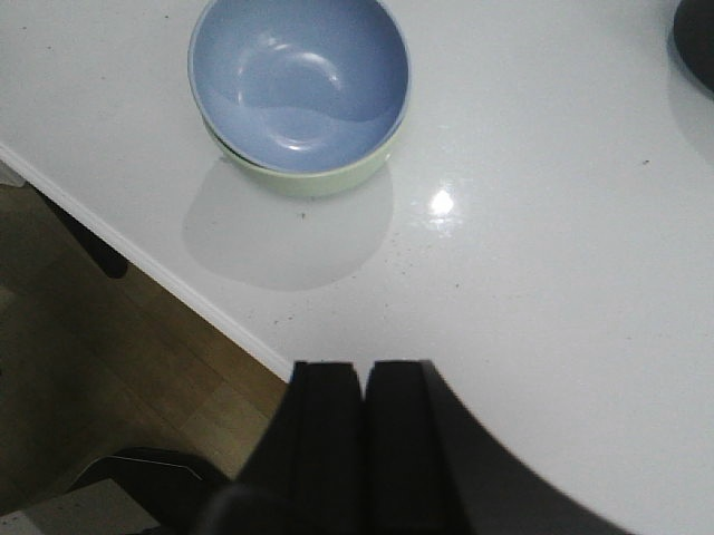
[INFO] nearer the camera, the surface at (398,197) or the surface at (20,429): The surface at (398,197).
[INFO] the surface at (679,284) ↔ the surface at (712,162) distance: 10.6 centimetres.
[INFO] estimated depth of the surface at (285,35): 38.0 centimetres.
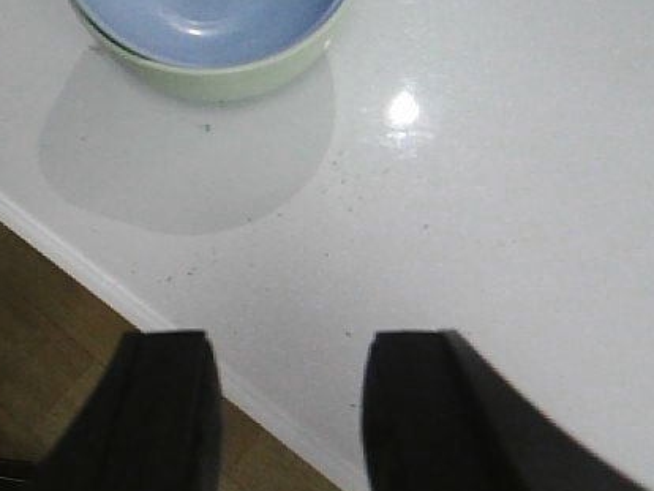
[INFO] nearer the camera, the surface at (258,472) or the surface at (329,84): The surface at (329,84).
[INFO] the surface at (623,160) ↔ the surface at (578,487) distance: 32.0 centimetres.
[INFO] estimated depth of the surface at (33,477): 8.3 centimetres.
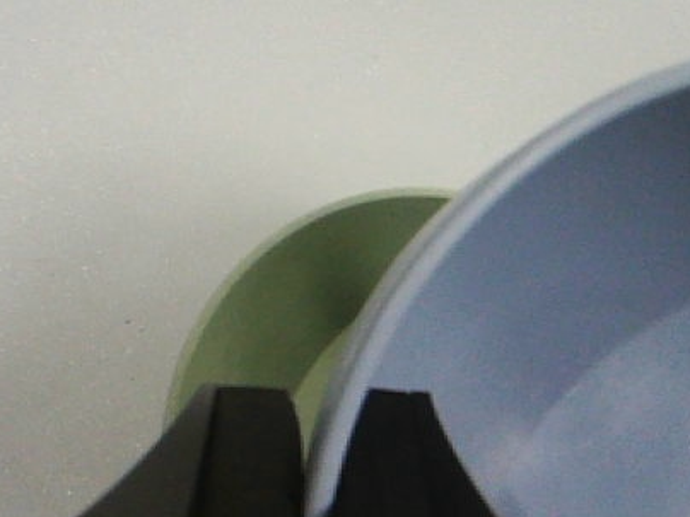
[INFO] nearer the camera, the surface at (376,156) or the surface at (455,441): The surface at (455,441).
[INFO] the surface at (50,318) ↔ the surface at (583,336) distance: 16.8 centimetres.
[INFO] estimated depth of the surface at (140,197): 26.8 centimetres.
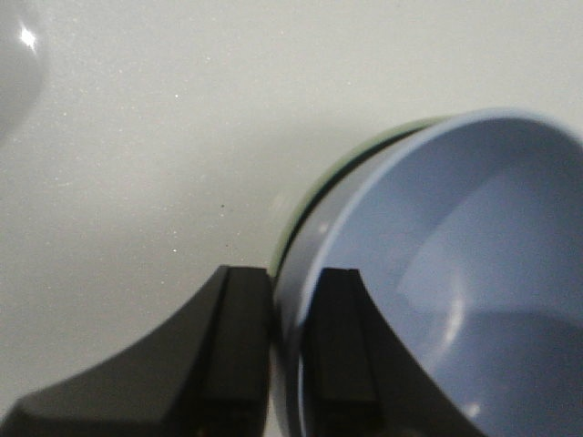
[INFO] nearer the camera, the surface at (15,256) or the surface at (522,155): The surface at (522,155).
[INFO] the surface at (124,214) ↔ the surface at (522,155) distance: 15.8 centimetres.
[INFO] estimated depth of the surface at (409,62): 20.7 centimetres.
